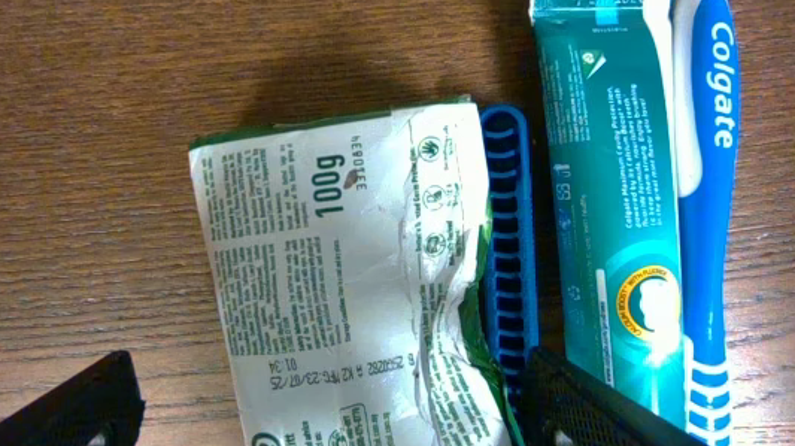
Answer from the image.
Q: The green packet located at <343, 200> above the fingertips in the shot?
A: yes
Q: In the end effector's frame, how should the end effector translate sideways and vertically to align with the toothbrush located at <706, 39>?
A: 3.2 inches to the right / 2.3 inches up
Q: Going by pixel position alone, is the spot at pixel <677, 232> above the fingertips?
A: yes
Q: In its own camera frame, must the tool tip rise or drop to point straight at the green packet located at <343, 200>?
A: up
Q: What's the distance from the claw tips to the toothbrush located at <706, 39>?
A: approx. 4.2 inches
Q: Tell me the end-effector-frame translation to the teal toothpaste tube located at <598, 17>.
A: 2.3 inches to the right / 2.5 inches up / 1.6 inches forward
